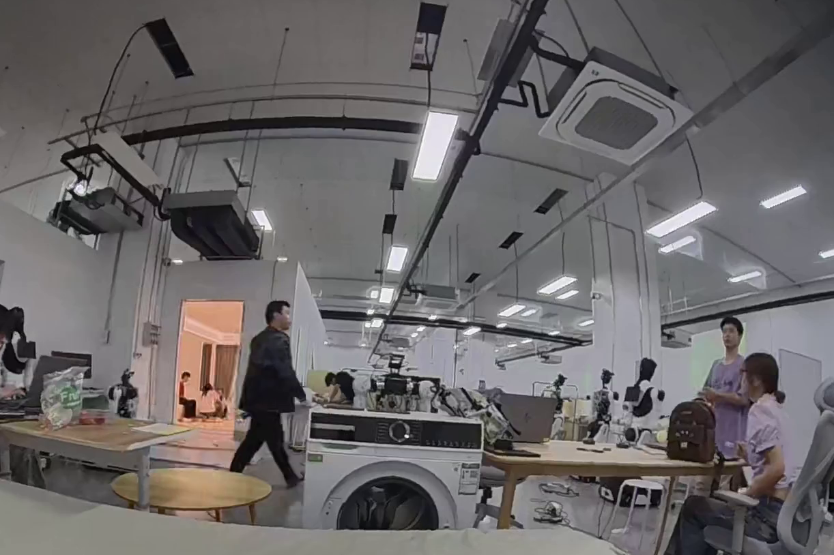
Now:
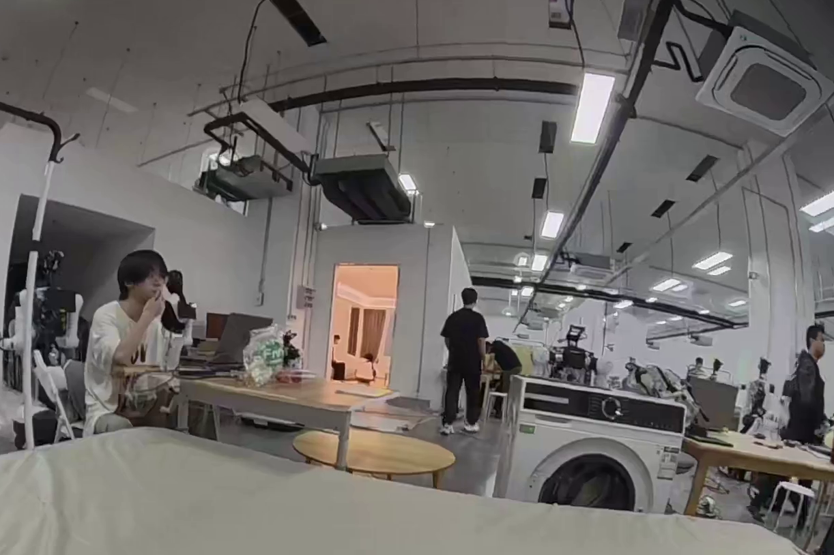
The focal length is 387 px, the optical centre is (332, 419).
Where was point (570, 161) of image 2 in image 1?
[419, 198]
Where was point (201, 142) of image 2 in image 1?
[59, 171]
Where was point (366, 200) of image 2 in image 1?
[213, 235]
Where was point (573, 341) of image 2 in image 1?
[395, 369]
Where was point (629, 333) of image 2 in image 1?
[479, 357]
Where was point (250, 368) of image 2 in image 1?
[47, 411]
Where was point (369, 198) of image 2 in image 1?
[216, 233]
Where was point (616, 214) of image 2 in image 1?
[464, 247]
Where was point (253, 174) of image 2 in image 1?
[105, 207]
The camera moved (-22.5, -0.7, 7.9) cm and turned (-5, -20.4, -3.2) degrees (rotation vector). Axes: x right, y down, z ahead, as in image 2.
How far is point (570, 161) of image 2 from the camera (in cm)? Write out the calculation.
Same point in image 1: (419, 198)
Lens distortion: too large to triangulate
Depth by eye: about 547.4 cm
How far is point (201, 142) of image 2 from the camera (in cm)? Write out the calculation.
Same point in image 1: (59, 171)
Lens distortion: too large to triangulate
Depth by eye: about 500.2 cm
